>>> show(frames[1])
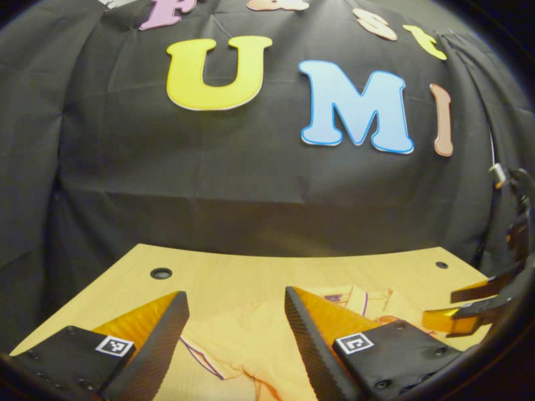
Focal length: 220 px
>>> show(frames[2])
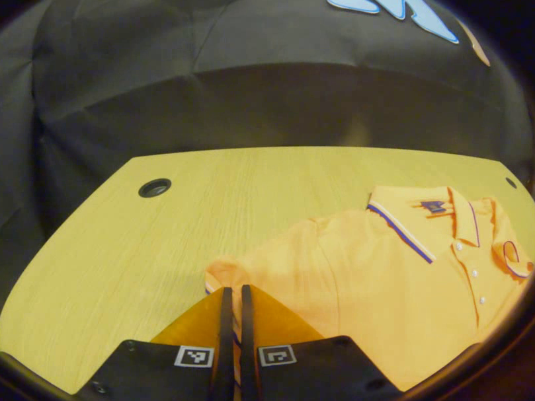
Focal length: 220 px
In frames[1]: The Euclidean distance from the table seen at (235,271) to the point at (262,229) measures 163 millimeters.
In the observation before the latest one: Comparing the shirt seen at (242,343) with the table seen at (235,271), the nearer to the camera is the shirt.
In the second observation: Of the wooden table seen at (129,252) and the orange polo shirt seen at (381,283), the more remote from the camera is the wooden table.
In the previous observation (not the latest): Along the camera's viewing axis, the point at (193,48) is 506 millimeters out.
